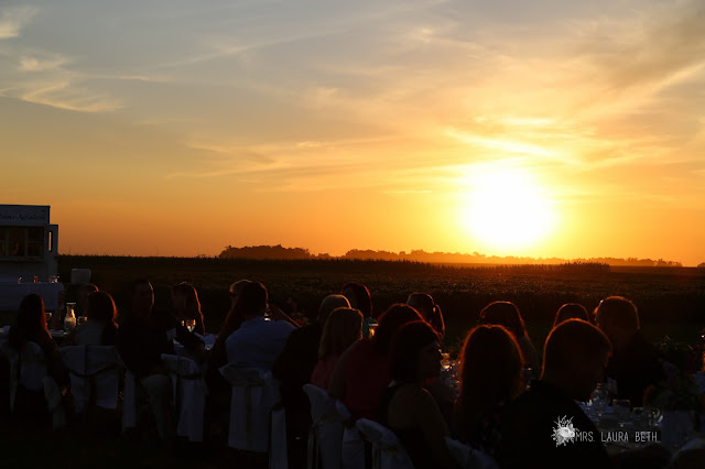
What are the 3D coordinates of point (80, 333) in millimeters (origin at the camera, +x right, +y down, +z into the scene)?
(-2737, 994, 7688)

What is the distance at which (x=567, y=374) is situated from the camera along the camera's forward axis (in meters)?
2.92

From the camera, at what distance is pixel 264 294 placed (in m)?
6.45

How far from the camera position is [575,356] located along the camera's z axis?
293 centimetres

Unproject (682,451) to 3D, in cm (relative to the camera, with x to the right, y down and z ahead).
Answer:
(108, 72, 251)

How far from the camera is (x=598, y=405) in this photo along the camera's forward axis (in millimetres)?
4371

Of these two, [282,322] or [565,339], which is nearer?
[565,339]

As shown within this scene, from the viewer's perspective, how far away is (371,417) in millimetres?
4812

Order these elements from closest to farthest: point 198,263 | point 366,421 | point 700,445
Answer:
point 700,445
point 366,421
point 198,263

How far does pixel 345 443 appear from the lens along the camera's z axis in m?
4.81

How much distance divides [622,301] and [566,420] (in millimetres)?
3127

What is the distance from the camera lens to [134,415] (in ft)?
24.9

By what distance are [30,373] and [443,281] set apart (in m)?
47.2

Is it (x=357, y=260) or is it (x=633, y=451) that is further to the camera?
(x=357, y=260)

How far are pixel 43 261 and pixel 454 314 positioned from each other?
1474 centimetres

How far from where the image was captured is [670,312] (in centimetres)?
3095

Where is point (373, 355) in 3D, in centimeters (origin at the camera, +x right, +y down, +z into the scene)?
(14, 76, 482)

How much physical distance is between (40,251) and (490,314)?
2175 cm

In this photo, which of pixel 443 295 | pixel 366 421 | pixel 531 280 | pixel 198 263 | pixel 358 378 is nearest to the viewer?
pixel 366 421

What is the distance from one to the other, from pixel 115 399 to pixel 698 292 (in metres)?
31.3

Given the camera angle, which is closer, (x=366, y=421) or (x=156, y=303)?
(x=366, y=421)

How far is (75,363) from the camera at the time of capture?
7523 mm

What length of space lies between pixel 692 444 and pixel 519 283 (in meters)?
49.0
